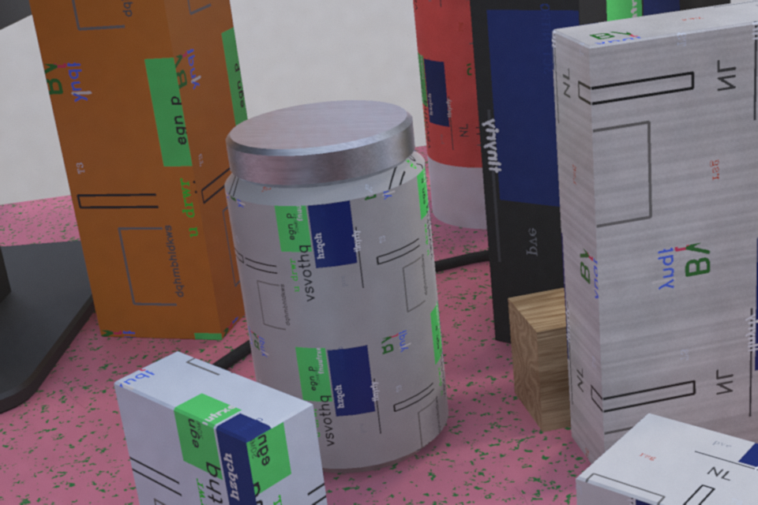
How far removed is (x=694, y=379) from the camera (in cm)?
42.0

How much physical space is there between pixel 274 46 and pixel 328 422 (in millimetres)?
2860

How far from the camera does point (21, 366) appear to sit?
560 millimetres

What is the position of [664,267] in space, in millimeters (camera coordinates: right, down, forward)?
(102, 5, 402)

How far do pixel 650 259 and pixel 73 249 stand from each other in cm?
42.9

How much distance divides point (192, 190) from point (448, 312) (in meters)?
0.147

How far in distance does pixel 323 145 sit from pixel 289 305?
2.50 inches

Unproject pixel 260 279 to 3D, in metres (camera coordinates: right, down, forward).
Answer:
(-0.045, 0.010, 0.430)

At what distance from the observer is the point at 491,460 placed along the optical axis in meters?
0.453

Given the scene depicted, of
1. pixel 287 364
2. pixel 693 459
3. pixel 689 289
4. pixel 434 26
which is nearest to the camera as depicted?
pixel 693 459

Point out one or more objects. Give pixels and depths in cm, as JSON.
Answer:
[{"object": "jar", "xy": [341, 274], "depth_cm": 41.8}]

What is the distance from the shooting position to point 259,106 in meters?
3.238

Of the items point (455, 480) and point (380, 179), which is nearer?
point (380, 179)

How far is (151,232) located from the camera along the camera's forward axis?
574 mm

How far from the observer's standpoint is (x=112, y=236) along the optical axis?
58.1 cm

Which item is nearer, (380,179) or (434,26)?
(380,179)

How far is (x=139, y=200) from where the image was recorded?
0.569 meters

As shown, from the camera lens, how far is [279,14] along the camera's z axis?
3193 mm
